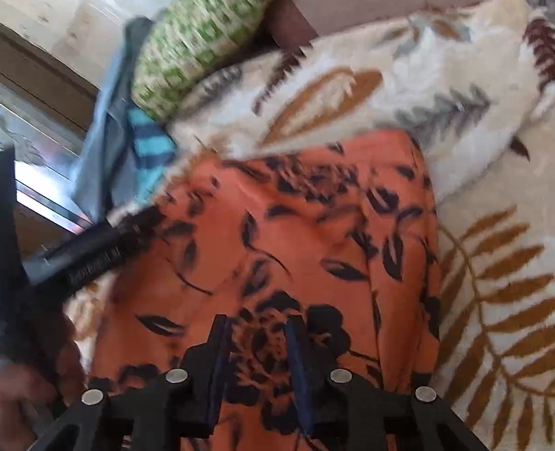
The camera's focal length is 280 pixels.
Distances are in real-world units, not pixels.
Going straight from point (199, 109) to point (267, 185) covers 0.398 metres.
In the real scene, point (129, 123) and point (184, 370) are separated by 0.580 metres, point to point.
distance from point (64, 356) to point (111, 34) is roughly 1.202 metres
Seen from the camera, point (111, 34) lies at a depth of 0.787 metres.
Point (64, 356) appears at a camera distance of 0.126 metres.
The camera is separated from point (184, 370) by 0.076 metres.
